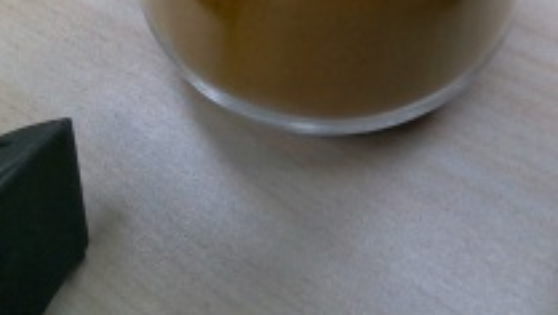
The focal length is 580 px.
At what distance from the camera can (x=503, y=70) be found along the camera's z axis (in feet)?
0.456

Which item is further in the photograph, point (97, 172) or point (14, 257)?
point (97, 172)

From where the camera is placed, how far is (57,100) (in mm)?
144

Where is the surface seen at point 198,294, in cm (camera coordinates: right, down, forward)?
(-1.6, 2.8, 12.3)

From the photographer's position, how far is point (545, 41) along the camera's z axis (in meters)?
0.141

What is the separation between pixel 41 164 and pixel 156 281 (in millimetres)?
51

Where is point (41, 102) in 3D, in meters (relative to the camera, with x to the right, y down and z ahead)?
(-0.058, -0.014, 0.144)

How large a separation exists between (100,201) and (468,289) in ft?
0.268

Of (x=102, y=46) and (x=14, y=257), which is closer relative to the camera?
(x=14, y=257)

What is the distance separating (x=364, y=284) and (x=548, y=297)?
1.48 inches

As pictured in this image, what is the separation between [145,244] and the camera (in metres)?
0.128

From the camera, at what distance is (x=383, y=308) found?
12.0 cm

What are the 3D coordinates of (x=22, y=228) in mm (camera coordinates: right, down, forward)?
(-33, 9, 79)

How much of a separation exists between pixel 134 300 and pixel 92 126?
43 mm

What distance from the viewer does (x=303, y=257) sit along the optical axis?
12.5 centimetres

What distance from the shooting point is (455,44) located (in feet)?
0.356

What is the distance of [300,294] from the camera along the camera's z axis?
0.399 feet

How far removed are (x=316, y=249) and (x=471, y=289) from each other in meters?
0.033

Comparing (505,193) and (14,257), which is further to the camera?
(505,193)

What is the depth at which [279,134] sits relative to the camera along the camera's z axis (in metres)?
0.137
